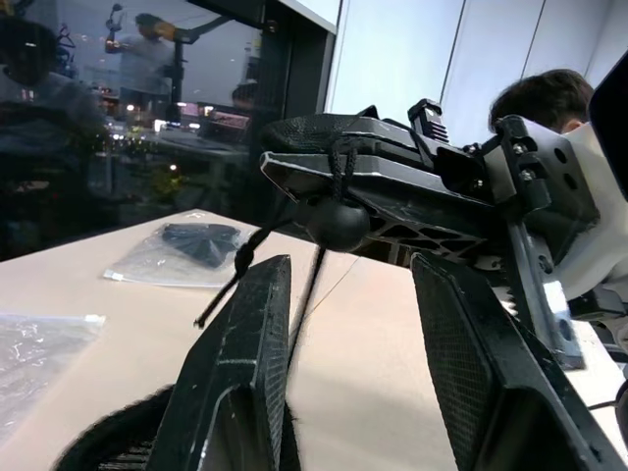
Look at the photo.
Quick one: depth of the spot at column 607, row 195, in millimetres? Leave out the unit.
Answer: 124
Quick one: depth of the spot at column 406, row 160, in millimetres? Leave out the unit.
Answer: 115
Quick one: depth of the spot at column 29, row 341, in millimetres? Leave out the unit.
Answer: 361
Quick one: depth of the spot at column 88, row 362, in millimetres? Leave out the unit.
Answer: 353
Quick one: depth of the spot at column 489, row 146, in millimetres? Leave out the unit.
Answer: 130
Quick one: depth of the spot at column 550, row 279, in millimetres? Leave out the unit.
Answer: 108
